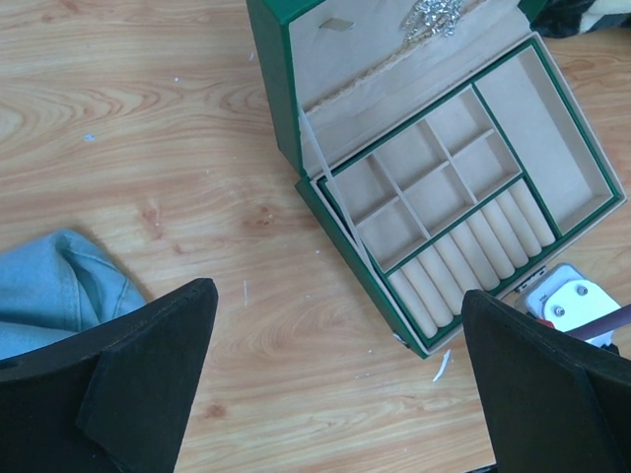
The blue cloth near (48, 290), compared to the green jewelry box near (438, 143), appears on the left side in the image.
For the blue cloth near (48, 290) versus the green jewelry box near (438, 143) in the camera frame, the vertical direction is down.
